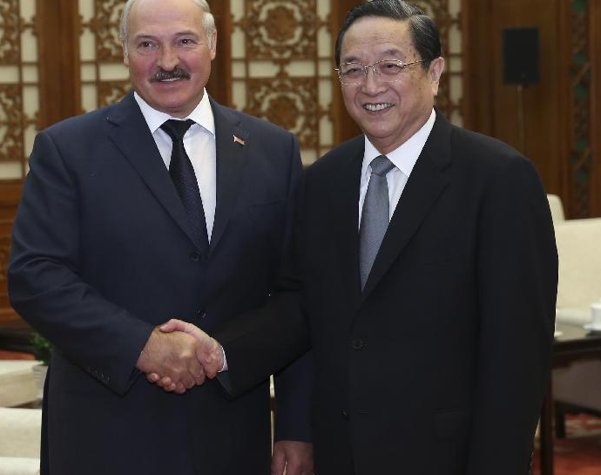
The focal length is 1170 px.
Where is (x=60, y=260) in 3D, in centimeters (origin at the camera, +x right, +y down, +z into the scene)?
(-41, 4, 199)

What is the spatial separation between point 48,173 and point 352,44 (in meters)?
0.58

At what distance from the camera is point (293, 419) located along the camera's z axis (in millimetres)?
2143

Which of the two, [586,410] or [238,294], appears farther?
[586,410]

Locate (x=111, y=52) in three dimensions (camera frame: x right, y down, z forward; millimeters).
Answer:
(-1190, -1166, 7395)

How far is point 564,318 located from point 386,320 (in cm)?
308

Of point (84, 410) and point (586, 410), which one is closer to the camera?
point (84, 410)

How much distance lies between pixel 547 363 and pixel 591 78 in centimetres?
590

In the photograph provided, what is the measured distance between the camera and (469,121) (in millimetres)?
8128

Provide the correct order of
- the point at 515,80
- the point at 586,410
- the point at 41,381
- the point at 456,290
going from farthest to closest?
the point at 515,80, the point at 586,410, the point at 41,381, the point at 456,290

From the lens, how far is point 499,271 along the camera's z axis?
183cm

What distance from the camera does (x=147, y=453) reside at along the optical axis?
2038 mm

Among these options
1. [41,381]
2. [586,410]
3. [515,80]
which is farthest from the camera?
[515,80]

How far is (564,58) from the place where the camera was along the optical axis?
24.7 ft

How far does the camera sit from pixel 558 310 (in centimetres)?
490

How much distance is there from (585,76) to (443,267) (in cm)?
601

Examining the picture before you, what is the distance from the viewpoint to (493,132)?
814 centimetres

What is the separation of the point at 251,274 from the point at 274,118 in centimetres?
566

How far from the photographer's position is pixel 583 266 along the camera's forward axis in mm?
5026

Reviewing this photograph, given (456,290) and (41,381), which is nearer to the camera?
(456,290)

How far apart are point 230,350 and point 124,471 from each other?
279 millimetres

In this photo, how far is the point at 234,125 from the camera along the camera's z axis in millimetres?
2205

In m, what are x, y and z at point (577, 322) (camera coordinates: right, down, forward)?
(1.12, 0.34, 4.74)
